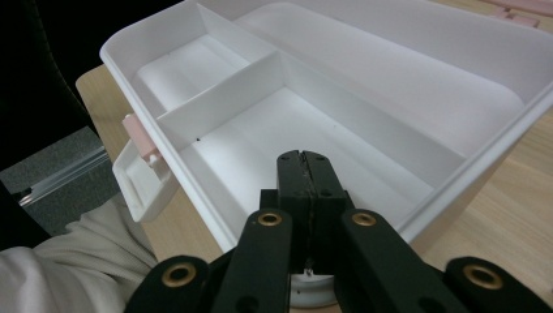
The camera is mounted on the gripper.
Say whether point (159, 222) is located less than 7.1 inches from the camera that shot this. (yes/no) No
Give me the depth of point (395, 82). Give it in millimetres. Roughly 155 millimetres
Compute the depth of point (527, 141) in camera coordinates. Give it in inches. Roughly 9.4 inches
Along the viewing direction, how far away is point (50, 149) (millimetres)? Roughly 1291 millimetres
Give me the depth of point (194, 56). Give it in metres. Roughly 0.210 metres
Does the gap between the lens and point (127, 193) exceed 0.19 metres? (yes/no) No
